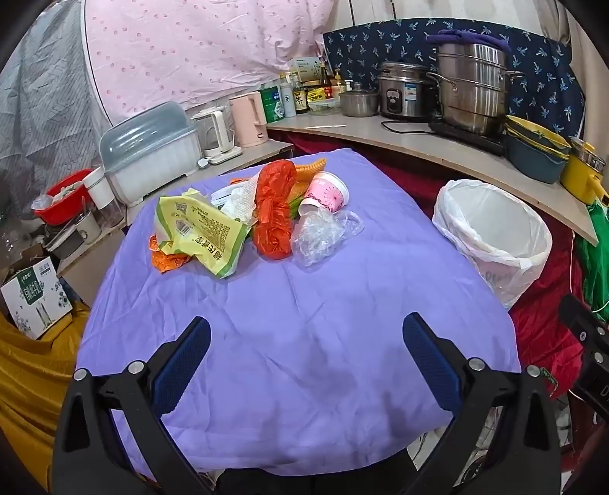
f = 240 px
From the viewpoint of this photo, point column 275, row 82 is 107.3 cm away.
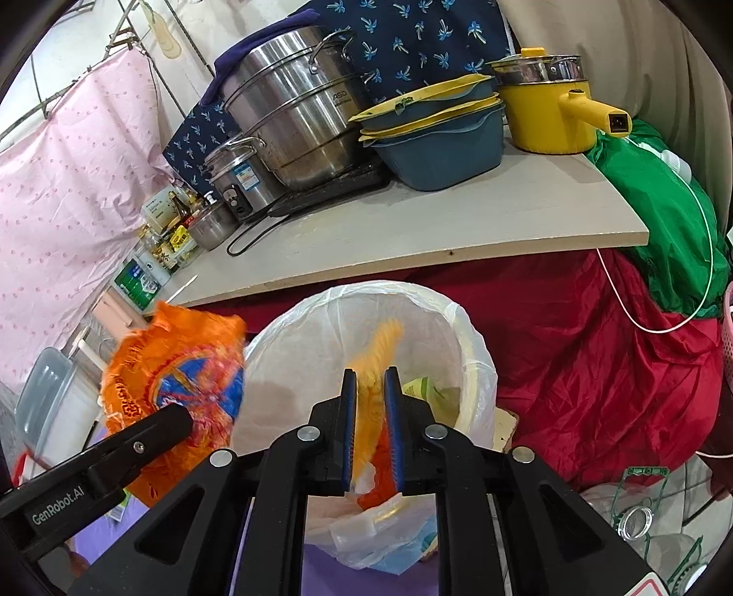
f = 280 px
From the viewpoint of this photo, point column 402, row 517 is 13.1 cm away.
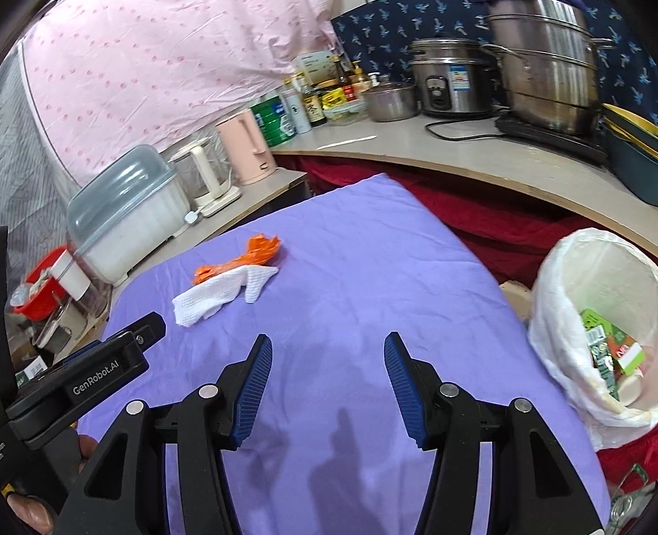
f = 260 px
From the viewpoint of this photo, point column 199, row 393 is 7.1 cm away.
